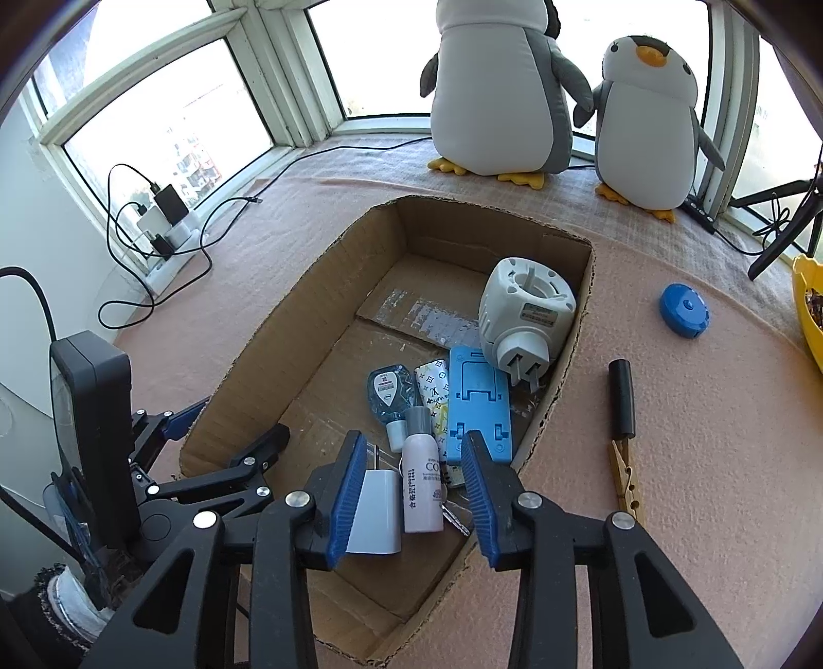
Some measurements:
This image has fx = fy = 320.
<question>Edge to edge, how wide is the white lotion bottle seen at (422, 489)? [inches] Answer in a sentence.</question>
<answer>The estimated width of the white lotion bottle seen at (422, 489) is 0.8 in.</answer>
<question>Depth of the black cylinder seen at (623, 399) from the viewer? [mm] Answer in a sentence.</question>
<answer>The estimated depth of the black cylinder seen at (623, 399) from the camera is 165 mm.</answer>
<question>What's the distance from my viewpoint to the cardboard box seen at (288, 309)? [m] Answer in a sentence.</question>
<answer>Seen from the camera, the cardboard box seen at (288, 309) lies at a depth of 0.200 m.</answer>
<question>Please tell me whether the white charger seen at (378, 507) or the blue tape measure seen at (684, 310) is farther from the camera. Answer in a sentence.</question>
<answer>Of the pair the white charger seen at (378, 507) and the blue tape measure seen at (684, 310), the one farther out is the blue tape measure.</answer>
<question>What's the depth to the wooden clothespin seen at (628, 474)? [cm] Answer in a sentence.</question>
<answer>In camera coordinates, the wooden clothespin seen at (628, 474) has a depth of 14.6 cm.</answer>
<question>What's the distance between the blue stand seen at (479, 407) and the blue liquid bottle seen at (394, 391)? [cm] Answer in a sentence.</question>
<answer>The distance from the blue stand seen at (479, 407) to the blue liquid bottle seen at (394, 391) is 5.2 cm.</answer>
